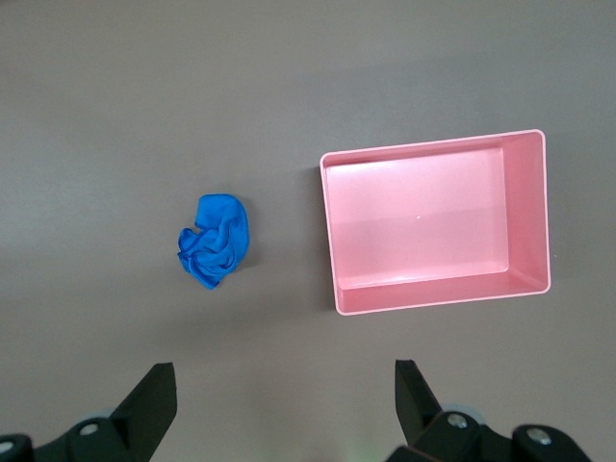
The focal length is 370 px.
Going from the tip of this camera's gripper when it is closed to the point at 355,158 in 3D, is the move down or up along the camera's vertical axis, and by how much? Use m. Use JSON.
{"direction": "up", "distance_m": 0.176}

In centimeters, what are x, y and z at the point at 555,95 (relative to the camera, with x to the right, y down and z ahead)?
(40.4, -22.5, 60.7)

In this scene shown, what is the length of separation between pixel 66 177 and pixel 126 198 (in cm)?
10.9

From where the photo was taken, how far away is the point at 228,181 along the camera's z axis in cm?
63.6

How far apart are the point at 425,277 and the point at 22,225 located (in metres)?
0.713

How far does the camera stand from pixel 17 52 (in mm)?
614

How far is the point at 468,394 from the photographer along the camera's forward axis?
673 mm

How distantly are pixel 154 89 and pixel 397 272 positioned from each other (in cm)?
51.5

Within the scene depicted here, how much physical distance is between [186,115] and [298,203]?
23.9 centimetres

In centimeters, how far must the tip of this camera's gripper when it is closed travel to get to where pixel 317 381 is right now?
55.4

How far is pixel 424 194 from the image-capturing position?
627 millimetres

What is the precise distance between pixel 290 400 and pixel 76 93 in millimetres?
652

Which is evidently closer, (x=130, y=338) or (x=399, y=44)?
(x=399, y=44)

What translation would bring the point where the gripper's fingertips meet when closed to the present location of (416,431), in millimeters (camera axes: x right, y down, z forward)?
(45, 4, -45)

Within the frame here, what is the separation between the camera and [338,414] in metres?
0.682

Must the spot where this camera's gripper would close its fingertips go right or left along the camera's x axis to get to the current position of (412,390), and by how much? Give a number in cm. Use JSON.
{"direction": "right", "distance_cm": 4.5}

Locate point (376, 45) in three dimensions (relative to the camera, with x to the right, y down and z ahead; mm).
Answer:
(108, -304, 602)

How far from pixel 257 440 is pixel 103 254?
0.442 metres

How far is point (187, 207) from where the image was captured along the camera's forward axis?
2.110 ft

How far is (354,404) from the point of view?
2.229ft

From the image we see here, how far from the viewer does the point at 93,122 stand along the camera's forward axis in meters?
0.626

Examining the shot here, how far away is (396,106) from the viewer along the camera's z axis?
0.613 meters

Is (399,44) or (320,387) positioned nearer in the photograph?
(399,44)

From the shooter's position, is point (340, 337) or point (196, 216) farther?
point (340, 337)

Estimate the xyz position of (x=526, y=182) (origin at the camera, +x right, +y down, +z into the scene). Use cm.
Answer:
(33.0, -7.7, 56.4)
